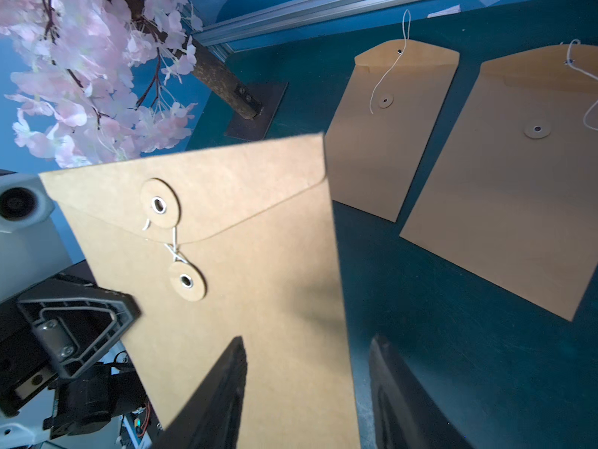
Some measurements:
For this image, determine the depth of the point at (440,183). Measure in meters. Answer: The point at (440,183) sits about 0.326 m away.
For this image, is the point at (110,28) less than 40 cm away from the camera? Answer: Yes
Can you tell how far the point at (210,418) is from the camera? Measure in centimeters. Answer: The camera is 6.6 cm from the point at (210,418).
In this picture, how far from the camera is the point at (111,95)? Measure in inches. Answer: Its depth is about 10.7 in.
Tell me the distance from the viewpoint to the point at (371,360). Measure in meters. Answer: Maybe 0.099 m.
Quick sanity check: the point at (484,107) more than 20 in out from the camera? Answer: No
